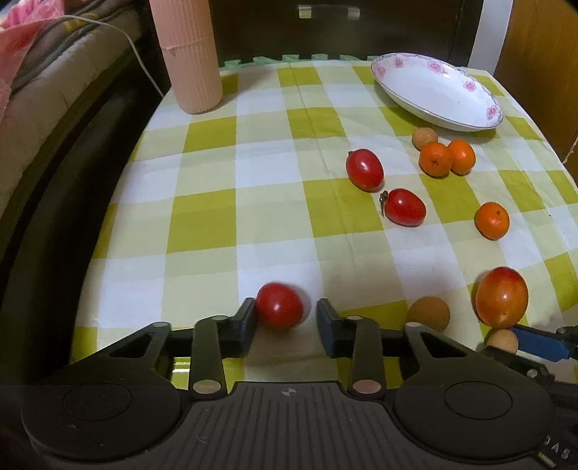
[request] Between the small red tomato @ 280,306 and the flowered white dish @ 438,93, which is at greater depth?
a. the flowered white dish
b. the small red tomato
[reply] a. the flowered white dish
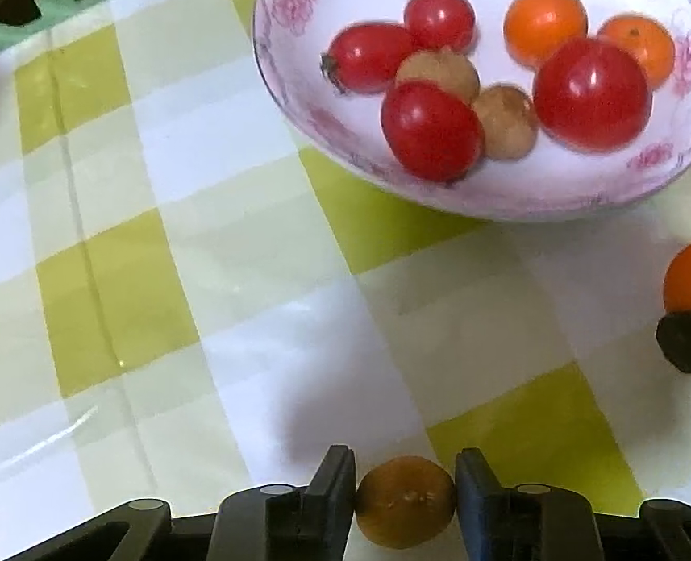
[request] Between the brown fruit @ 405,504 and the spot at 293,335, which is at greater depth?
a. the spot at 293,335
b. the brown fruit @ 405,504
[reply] a. the spot at 293,335
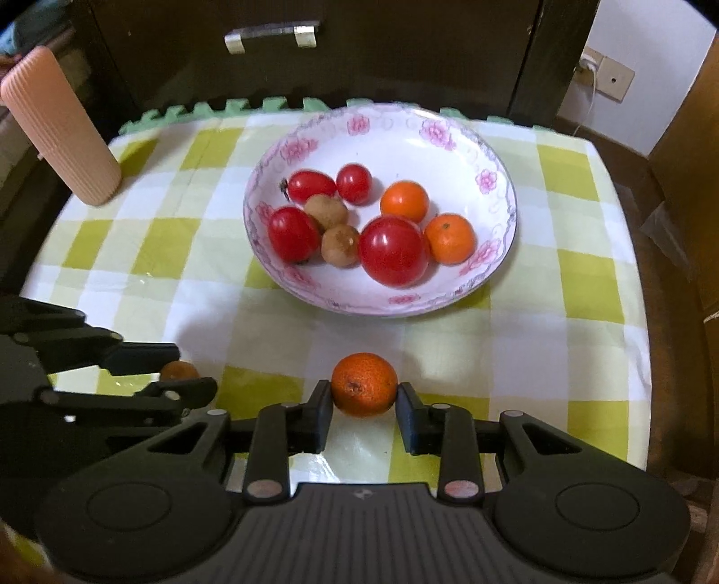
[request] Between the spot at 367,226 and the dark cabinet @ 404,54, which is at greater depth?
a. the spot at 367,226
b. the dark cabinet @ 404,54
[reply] b. the dark cabinet @ 404,54
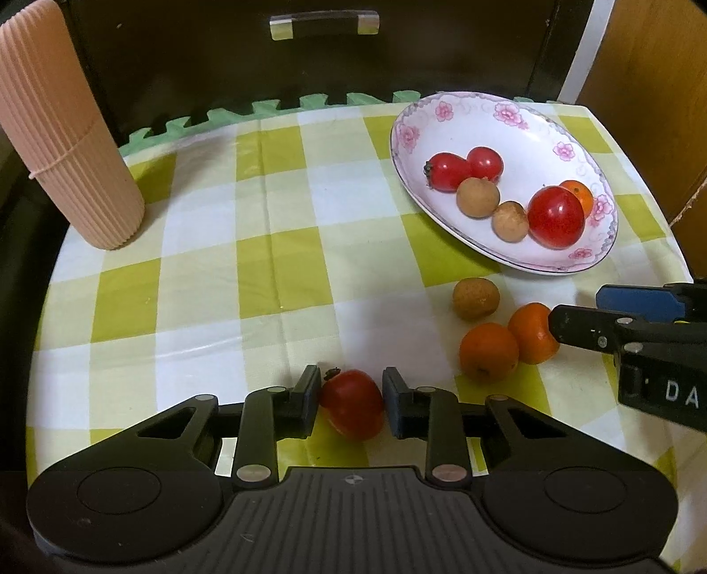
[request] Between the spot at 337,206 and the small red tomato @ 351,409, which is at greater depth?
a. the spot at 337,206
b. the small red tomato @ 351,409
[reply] a. the spot at 337,206
